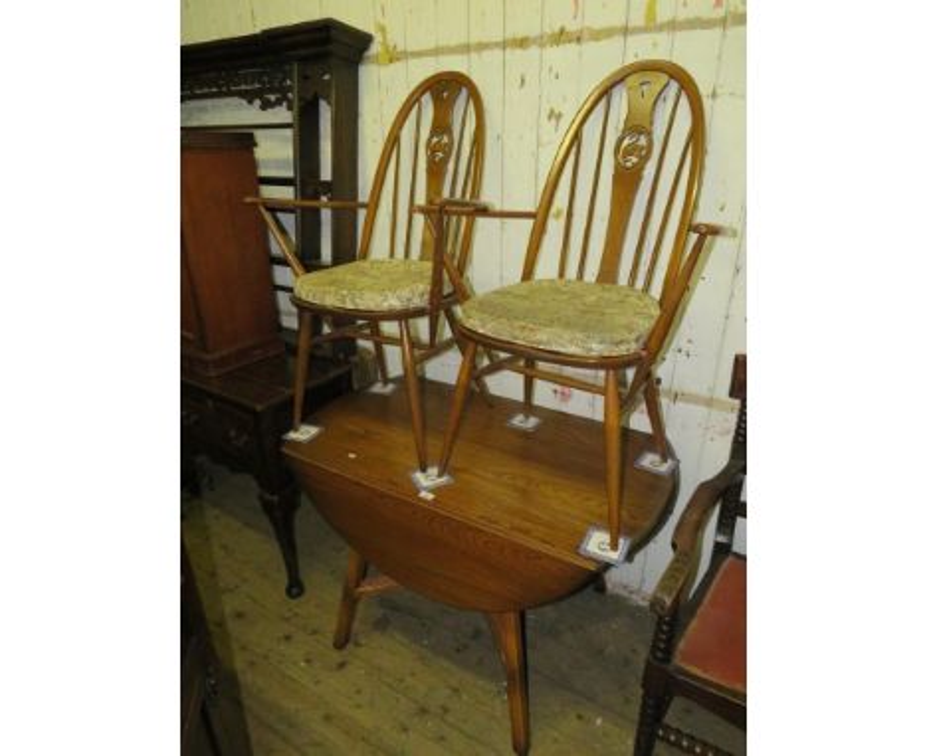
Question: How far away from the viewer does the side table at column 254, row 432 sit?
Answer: 169cm.

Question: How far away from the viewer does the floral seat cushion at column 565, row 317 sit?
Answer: 127cm.

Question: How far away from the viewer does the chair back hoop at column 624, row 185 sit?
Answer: 151cm.

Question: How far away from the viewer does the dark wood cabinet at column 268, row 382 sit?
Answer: 181cm.

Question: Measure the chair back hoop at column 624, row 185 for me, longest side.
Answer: 55cm.

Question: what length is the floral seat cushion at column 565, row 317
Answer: 38cm.

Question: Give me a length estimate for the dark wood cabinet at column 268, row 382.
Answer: 160cm.

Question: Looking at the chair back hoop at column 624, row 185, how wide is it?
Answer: 34cm.

